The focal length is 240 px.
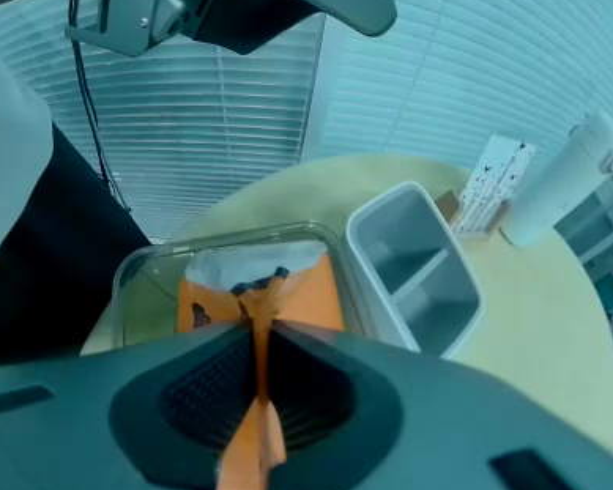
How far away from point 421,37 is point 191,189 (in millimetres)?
593

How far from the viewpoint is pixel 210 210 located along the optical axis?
0.809 feet

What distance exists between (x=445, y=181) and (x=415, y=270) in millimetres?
202

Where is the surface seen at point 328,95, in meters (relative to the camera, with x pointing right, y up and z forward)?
(0.044, 0.239, 0.341)

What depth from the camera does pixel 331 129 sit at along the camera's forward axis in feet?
1.403

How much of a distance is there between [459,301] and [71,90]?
690 millimetres

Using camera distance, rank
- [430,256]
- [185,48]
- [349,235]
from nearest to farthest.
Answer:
[349,235] → [430,256] → [185,48]

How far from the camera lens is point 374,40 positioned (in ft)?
0.905

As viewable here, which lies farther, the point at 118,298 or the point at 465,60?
the point at 465,60

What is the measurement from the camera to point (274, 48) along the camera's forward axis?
10.81 inches

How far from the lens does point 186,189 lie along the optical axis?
1.830 ft

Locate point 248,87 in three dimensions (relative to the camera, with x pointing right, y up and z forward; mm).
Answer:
(-90, 260, 329)

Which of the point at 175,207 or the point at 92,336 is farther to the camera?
the point at 175,207

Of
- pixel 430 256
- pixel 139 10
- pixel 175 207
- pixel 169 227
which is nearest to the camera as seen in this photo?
pixel 139 10

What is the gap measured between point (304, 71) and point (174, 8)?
0.973ft

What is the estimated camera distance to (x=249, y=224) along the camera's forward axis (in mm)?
253

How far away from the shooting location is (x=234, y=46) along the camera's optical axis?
4.72 inches

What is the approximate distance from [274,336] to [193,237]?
17.2 centimetres

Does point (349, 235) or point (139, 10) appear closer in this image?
point (139, 10)

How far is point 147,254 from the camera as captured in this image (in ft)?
0.396

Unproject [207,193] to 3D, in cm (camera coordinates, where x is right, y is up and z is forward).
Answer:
(-26.0, 13.4, 57.6)

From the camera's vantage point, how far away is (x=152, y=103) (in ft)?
1.067

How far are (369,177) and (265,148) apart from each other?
24.6cm
